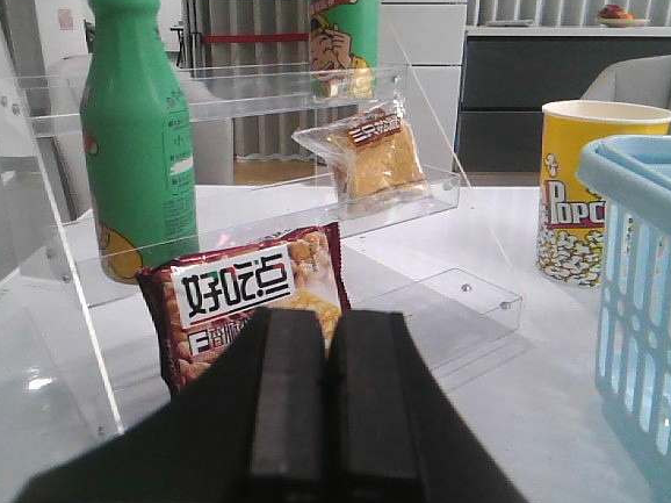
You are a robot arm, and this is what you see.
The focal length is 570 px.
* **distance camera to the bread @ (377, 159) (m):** 0.484
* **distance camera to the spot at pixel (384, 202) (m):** 0.481
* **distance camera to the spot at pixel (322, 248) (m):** 0.397
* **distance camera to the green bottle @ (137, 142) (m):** 0.338
